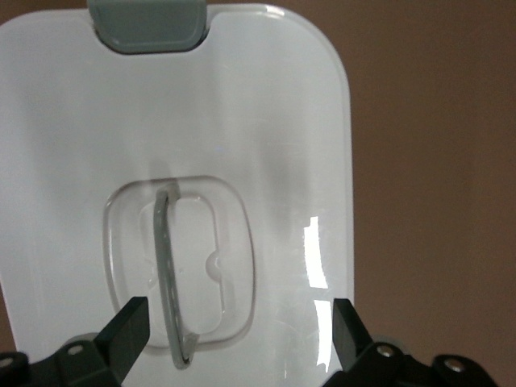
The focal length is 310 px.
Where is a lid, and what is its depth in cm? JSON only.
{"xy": [189, 172], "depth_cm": 20.0}
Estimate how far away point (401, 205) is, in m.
0.368
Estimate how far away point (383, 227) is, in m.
0.371
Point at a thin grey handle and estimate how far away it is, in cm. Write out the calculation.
Pixel: (183, 342)
Edges: (163, 187), (185, 367)
Size in pixels = sqrt((185 - 163)**2 + (367 - 187)**2) = 181 px
Physical size ~ 12.3 cm
Depth = focal length * physical size / size in pixels = 310 * 12.3 / 181 = 21.1 cm
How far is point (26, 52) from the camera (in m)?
0.174
